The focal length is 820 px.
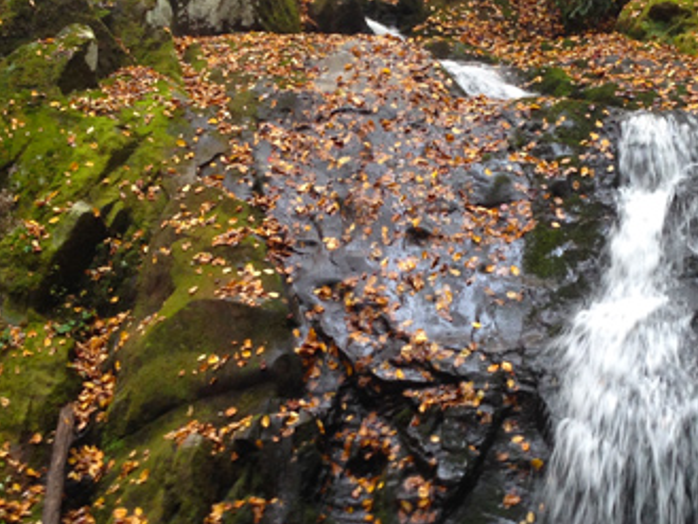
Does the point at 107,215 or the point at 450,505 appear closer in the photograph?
the point at 450,505

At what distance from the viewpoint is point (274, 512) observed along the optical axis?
5705 mm

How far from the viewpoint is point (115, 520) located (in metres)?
5.88

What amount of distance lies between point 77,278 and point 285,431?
9.34 ft

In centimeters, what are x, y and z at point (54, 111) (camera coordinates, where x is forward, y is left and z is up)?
(872, 312, 160)

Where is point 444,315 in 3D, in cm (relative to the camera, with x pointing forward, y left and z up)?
(658, -77, -42)

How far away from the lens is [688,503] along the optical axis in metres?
5.45

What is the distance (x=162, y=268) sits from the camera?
7225 mm

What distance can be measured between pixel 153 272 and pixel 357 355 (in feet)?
6.89

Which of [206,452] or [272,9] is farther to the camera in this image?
[272,9]

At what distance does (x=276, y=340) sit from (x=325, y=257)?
1.11 meters

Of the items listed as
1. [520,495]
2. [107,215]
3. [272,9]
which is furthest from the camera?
[272,9]

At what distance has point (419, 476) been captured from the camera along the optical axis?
580 centimetres

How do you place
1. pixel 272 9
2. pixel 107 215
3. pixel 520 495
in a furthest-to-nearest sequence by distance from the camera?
pixel 272 9 > pixel 107 215 > pixel 520 495

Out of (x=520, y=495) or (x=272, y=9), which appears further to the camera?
(x=272, y=9)

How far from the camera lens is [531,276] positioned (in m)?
6.88

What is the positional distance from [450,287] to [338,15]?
770cm

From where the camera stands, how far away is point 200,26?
1184cm

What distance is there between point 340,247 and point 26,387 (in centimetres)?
285

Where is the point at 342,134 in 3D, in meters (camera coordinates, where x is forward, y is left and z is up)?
(8.74, 0.06, 1.37)

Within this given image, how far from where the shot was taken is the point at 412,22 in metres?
13.8

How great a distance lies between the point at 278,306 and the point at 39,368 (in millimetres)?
2147

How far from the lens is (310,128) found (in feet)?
29.2
